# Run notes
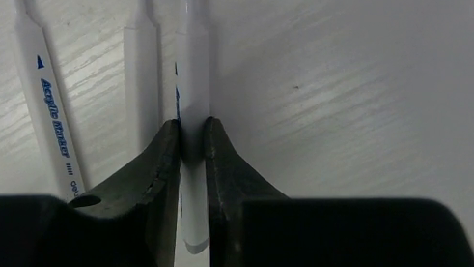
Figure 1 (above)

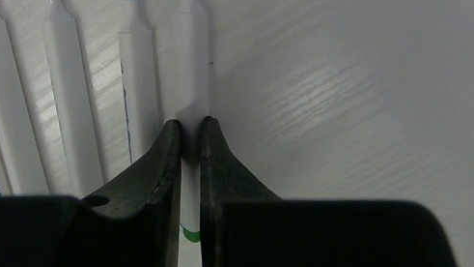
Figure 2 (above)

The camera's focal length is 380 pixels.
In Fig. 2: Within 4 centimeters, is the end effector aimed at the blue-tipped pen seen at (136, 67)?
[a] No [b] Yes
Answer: b
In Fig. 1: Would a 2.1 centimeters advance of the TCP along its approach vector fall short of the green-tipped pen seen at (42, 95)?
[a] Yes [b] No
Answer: b
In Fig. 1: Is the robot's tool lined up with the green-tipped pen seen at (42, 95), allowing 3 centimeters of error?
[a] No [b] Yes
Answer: a
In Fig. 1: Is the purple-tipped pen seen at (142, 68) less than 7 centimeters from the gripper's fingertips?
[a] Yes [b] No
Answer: a
